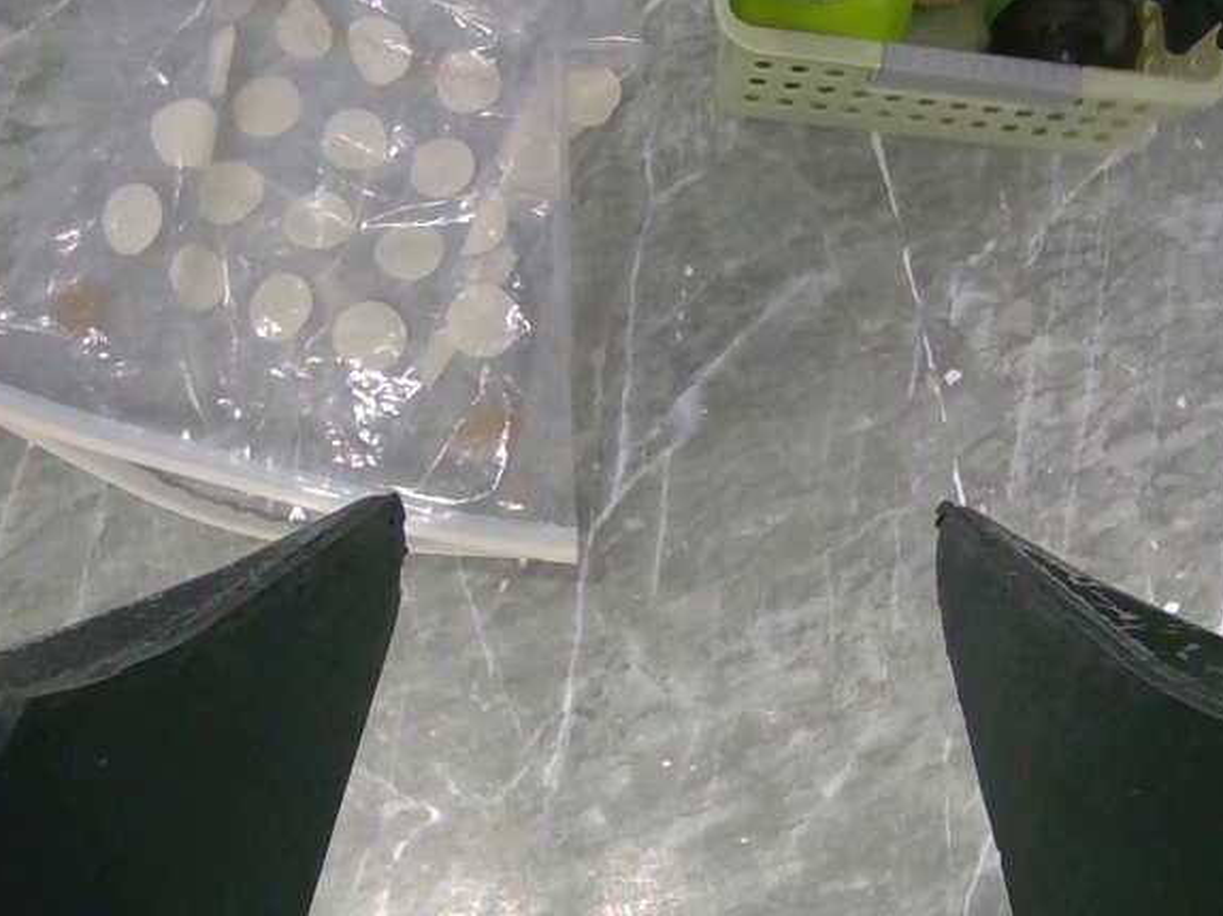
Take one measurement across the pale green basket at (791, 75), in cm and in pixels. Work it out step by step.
Real size ≈ 20.4 cm
Edges: (720, 35), (1221, 96)
Size in pixels = √((1221 − 720)² + (96 − 35)²) = 505 px
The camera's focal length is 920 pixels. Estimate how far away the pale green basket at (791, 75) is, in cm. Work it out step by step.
Depth = focal length × real size ÷ size in pixels = 920 × 20.4 ÷ 505 = 37.2 cm
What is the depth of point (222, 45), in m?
0.387
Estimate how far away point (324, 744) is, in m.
0.120
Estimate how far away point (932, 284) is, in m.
0.423
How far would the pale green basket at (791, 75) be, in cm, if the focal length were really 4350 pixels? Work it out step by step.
Depth = focal length × real size ÷ size in pixels = 4350 × 20.4 ÷ 505 = 175.7 cm
